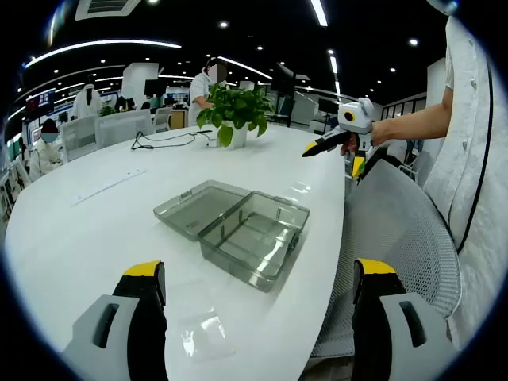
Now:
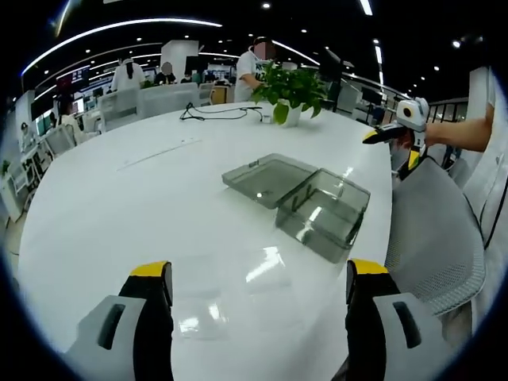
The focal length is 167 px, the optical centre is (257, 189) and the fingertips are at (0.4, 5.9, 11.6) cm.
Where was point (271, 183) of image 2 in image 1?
[201, 213]
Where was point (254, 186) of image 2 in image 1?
[182, 219]
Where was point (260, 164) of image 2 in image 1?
[194, 194]
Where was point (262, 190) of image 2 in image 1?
[189, 222]
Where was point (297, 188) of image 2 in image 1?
[222, 217]
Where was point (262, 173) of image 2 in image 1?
[195, 203]
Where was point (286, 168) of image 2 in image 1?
[220, 195]
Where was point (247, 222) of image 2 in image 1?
[176, 255]
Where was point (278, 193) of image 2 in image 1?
[202, 224]
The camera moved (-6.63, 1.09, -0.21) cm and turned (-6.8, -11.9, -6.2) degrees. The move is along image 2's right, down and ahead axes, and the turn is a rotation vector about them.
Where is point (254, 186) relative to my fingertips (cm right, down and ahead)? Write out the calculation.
In image 1: (182, 219)
Lens distortion: too large to triangulate
Estimated depth: about 27.8 cm
Right of the camera = (x - centre x) * depth / focal length = (254 - 257) * 27.8 / 167 = -0.5 cm
Down from the camera = (y - centre y) * depth / focal length = (186 - 189) * 27.8 / 167 = -0.5 cm
From the fingertips = (right, down, depth) - fingertips = (-0.5, -0.5, 27.8) - (0.4, 5.9, 11.6) = (-0.9, -6.4, 16.2) cm
Would closing now pinch that exact spot? no
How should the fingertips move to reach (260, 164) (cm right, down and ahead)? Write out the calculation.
In image 1: (194, 194)
Lens distortion: too large to triangulate
Estimated depth: about 34.9 cm
Right of the camera = (x - centre x) * depth / focal length = (260 - 257) * 34.9 / 167 = 0.6 cm
Down from the camera = (y - centre y) * depth / focal length = (164 - 189) * 34.9 / 167 = -5.2 cm
From the fingertips = (right, down, depth) - fingertips = (0.6, -5.2, 34.9) - (0.4, 5.9, 11.6) = (0.2, -11.1, 23.3) cm
Would closing now pinch that exact spot? no
